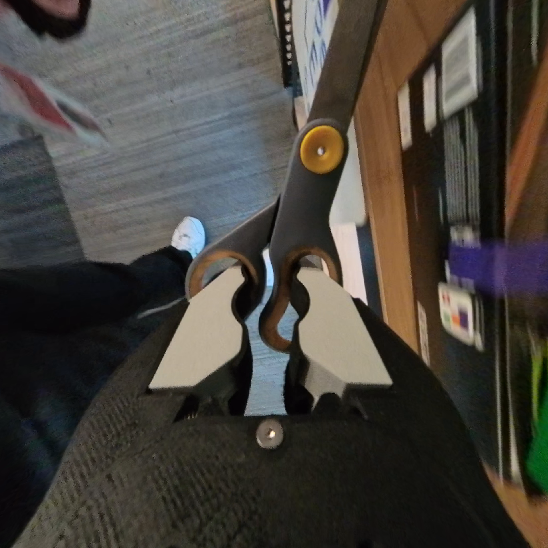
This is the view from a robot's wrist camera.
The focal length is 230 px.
Where along the depth axis is the point at (546, 103), counting from the camera (meters)?
~0.097m

Distance of the point at (148, 132) from the lens (meters)?
~0.844m

Along the viewing direction, how far away is the point at (99, 120) (meters)?
~0.850m

